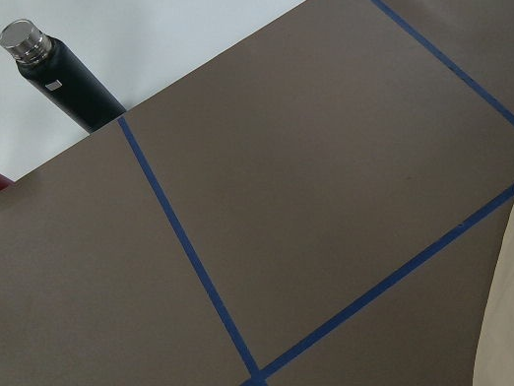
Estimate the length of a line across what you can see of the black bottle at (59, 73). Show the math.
Physical size ≈ 6.6 cm
Edges: (41, 91), (77, 58)
Size in the image = √((77 − 41)² + (91 − 58)²) = 49 px
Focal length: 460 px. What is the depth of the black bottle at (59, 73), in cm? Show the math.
Distance from the camera = focal length × physical size / size in the image = 460 × 6.6 / 49 = 62.0 cm
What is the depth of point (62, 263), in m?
0.559
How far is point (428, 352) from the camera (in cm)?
44.6
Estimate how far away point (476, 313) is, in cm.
45.5
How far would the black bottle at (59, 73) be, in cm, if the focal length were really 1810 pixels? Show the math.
Distance from the camera = focal length × physical size / size in the image = 1810 × 6.6 / 49 = 243.8 cm
